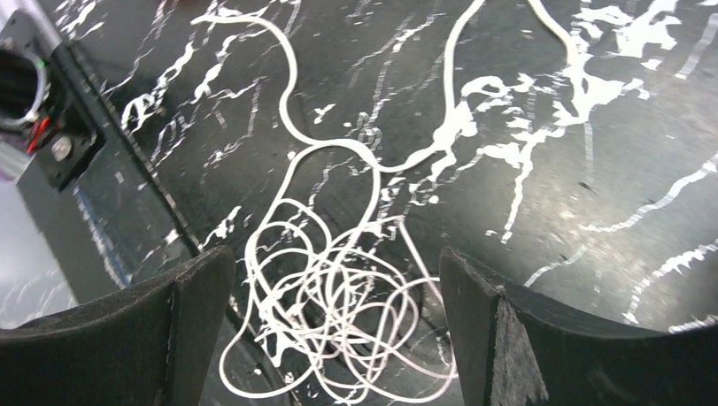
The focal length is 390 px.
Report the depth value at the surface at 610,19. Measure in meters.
0.194 meters
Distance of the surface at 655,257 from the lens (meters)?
0.177 meters
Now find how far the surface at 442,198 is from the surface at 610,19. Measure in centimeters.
12.2 centimeters
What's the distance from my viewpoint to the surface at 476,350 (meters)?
0.107 meters
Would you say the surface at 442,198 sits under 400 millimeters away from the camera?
yes
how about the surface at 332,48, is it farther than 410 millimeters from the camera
no
